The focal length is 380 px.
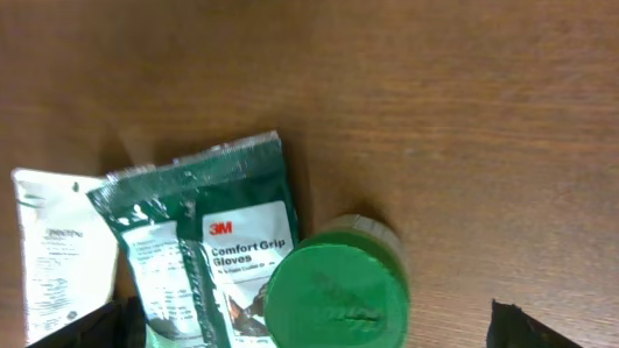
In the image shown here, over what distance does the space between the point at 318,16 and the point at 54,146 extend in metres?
0.24

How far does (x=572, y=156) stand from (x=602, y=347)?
11.3 centimetres

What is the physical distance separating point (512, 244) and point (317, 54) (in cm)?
17.1

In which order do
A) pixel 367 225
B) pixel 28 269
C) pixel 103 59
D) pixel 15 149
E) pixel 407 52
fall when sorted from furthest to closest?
pixel 15 149
pixel 103 59
pixel 28 269
pixel 407 52
pixel 367 225

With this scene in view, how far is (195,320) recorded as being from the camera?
0.863 ft

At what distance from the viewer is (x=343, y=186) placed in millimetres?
251

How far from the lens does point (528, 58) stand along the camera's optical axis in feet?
0.73

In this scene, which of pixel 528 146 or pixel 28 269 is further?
pixel 28 269

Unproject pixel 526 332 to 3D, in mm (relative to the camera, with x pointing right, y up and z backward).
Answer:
(44, -32, -76)

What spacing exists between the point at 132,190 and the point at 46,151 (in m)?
0.11

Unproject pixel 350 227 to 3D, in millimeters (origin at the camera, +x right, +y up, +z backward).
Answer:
(22, -29, -202)

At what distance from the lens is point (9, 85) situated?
0.32 metres

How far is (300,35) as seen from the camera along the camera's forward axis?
255 mm

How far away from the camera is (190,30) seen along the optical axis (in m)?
0.27

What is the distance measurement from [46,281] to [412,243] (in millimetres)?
254

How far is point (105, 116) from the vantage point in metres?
0.29

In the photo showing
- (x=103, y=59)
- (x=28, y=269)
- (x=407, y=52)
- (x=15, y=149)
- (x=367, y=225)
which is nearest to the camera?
(x=367, y=225)

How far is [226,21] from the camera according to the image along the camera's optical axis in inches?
10.52

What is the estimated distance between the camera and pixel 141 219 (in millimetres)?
272

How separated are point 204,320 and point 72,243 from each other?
109 mm

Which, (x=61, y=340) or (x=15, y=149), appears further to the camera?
(x=15, y=149)

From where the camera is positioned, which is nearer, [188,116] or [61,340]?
[61,340]

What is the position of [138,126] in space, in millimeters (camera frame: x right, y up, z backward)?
(-131, 36, -288)
